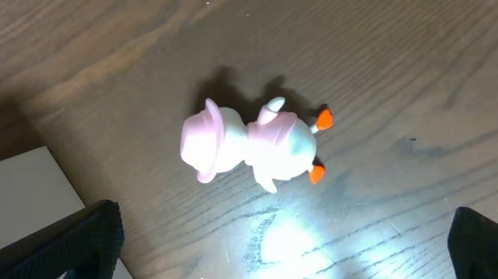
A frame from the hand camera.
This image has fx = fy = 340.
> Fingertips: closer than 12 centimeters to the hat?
No
